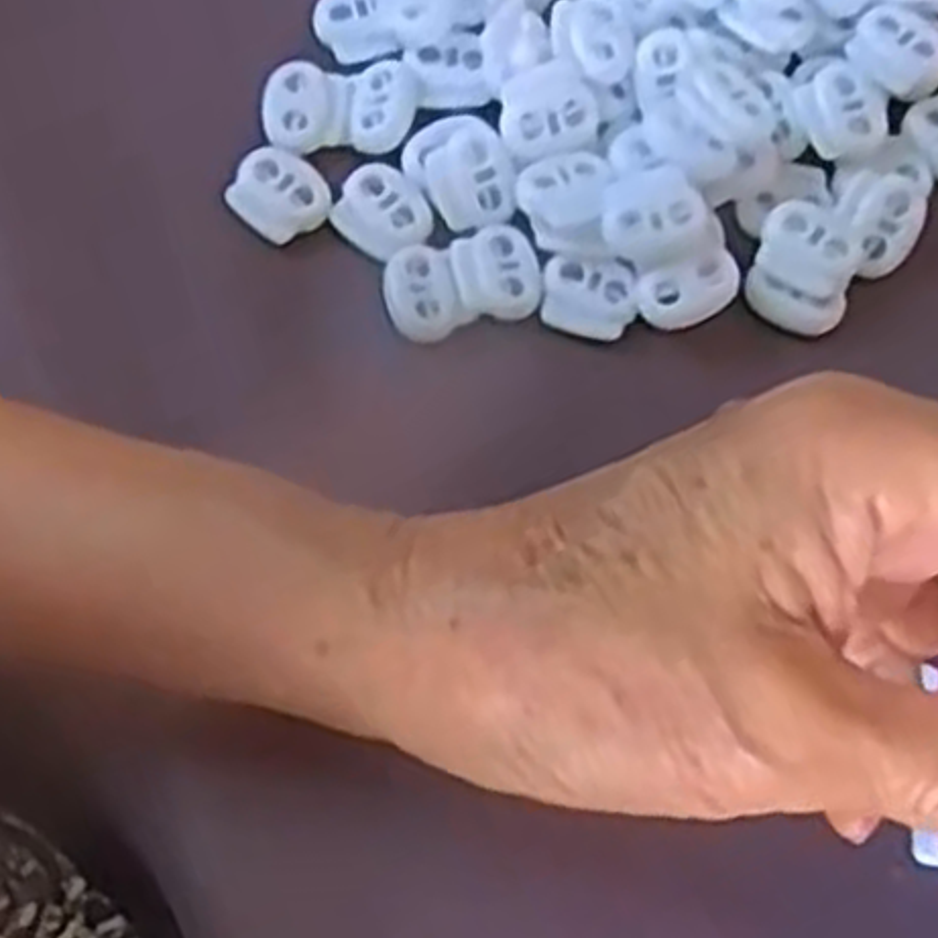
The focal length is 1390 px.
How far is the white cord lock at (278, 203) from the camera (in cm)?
31.0
